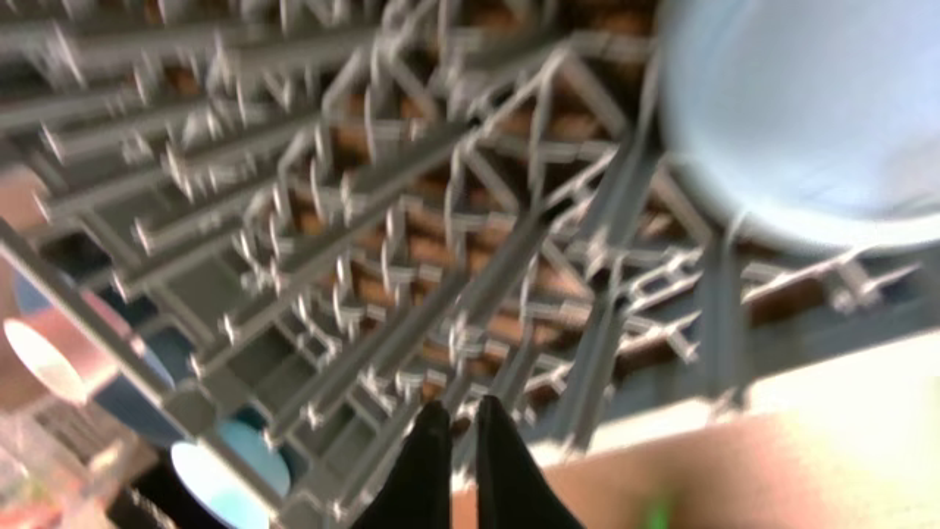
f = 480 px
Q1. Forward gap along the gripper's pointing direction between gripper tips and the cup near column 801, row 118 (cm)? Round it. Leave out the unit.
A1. 7

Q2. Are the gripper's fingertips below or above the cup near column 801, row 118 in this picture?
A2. below

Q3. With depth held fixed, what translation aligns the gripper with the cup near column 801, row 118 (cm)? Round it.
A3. 10 right, 5 up

